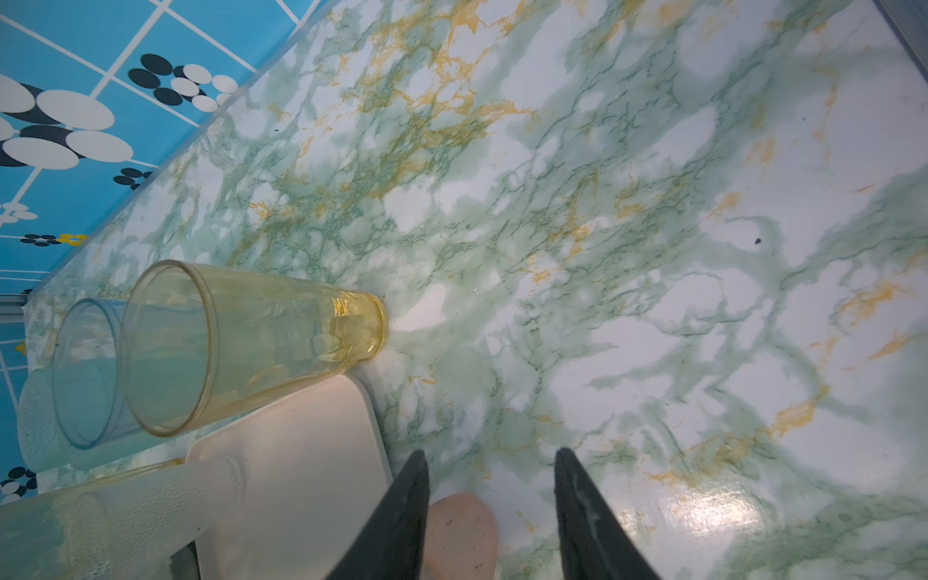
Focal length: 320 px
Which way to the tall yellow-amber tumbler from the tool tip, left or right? Left
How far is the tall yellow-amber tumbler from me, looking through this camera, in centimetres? ~16 cm
